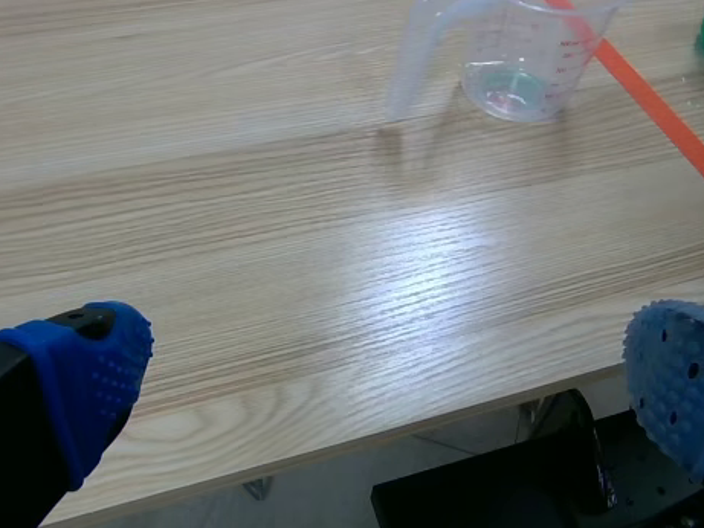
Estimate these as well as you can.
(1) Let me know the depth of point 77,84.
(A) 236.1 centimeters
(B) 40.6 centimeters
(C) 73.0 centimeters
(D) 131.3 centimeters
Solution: (B)
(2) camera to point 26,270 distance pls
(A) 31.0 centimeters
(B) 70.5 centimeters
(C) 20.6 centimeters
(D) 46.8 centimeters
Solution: (A)
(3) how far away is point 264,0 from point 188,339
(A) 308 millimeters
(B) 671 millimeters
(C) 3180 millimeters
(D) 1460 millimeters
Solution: (A)
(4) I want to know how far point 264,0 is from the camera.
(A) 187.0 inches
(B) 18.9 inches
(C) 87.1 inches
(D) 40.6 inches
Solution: (B)
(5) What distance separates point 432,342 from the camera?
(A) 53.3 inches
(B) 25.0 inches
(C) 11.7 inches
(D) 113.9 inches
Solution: (C)
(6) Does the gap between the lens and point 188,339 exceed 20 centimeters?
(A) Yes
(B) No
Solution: (A)
